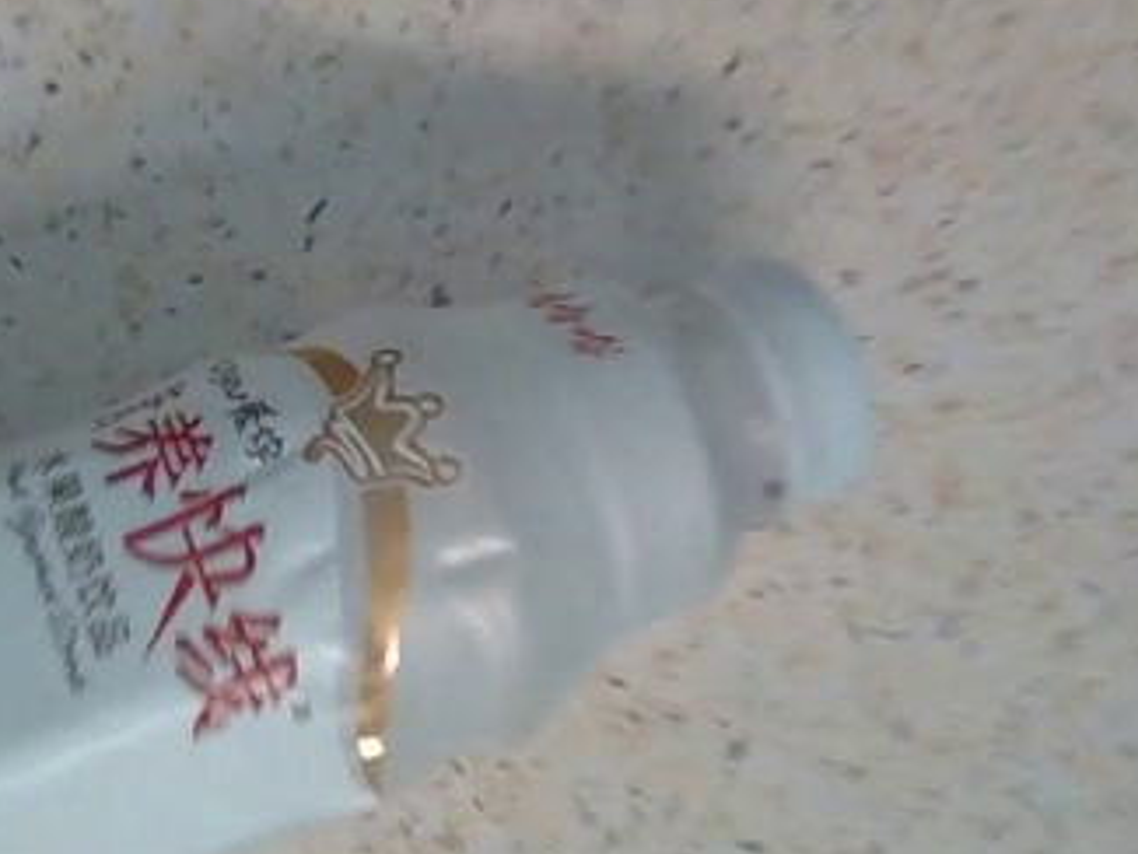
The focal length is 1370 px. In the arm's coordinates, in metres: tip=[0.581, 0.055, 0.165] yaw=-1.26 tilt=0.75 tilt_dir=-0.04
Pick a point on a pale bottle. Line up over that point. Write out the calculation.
Pale bottle: at (225, 614)
Spot straight below the gripper: (369, 692)
Offset right in the image ≈ -0.018 m
Offset up in the image ≈ 0.010 m
Image right, in the arm's axes = (cos(yaw), sin(yaw)) = (cos(-1.26), sin(-1.26)) = (0.306, -0.952)
Image up, in the arm's axes = (-sin(yaw), cos(yaw)) = (0.952, 0.306)
Move = offset right · image right + offset up · image up = -0.018 · (0.306, -0.952) + 0.010 · (0.952, 0.306) = (0.004, 0.020) m
Goal = tip + move = (0.581, 0.055) + (0.004, 0.020) = (0.585, 0.075) m
Length of the move = √(0.004² + 0.020²) = 0.02040 m
Lined up to begin with (within 0.02 m)? 0.02040 ≥ 0.02, so no
